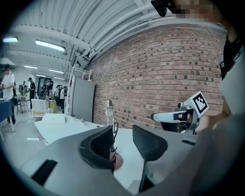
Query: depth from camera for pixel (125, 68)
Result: 93.1 centimetres
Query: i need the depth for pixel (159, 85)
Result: 61.0 centimetres
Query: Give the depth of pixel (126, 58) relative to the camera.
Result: 93.4 centimetres
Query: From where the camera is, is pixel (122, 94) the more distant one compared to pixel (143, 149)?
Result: Yes
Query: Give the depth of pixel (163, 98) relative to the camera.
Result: 57.1 centimetres
